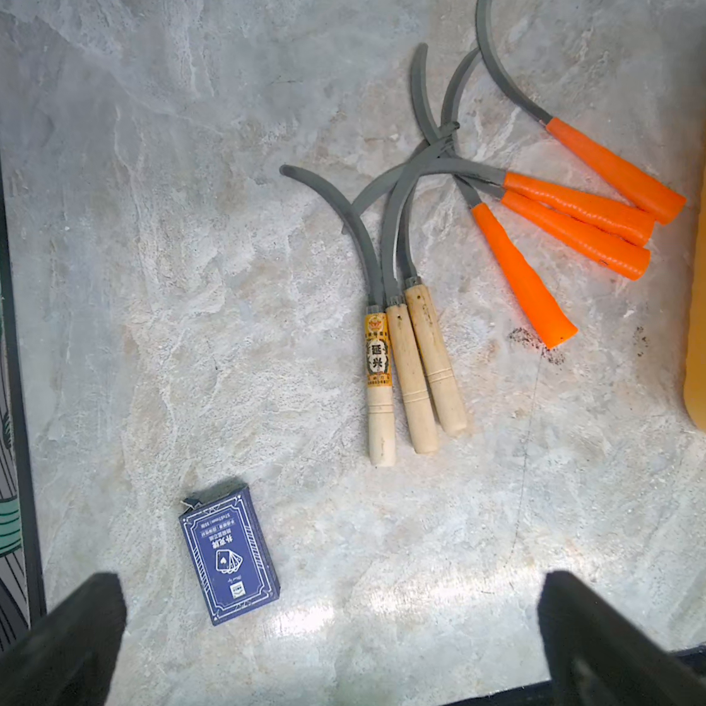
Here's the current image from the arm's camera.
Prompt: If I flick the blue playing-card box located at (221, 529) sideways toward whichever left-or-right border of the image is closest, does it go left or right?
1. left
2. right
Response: 1

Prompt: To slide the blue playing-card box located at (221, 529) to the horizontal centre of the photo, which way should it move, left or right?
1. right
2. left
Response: 1

